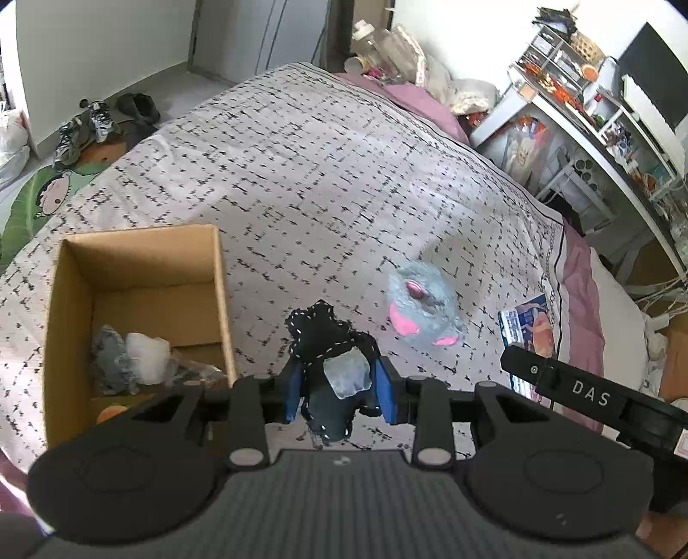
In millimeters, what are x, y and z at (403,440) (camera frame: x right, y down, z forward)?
(62, 153, 288)

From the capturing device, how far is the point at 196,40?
1.118 m

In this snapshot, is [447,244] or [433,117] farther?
[433,117]

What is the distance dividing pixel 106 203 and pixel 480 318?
50.7 cm

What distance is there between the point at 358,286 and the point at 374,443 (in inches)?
6.86

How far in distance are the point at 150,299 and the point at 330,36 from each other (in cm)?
78.5

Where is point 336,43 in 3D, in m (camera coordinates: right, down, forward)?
(-0.013, -0.649, 0.675)

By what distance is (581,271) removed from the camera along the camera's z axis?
557mm

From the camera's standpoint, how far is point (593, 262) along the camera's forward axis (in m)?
0.620

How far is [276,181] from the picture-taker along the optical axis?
417 millimetres

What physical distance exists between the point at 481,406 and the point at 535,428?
0.067ft

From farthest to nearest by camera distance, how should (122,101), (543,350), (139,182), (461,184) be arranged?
(122,101), (461,184), (139,182), (543,350)

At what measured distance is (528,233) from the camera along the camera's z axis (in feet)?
1.815

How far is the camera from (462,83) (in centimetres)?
77.4

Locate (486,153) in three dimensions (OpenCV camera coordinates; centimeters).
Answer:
(54.3, -49.8, 103.1)

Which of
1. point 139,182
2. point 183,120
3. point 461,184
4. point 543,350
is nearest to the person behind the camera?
point 543,350

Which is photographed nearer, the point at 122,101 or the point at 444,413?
the point at 444,413

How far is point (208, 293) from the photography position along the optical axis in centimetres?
30.4

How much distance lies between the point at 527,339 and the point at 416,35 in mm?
1139

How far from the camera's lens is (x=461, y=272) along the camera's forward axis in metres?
0.426

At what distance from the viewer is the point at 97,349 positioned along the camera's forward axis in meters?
0.223

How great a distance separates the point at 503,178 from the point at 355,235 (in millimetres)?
444

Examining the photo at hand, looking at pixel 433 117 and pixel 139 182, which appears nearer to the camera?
pixel 139 182
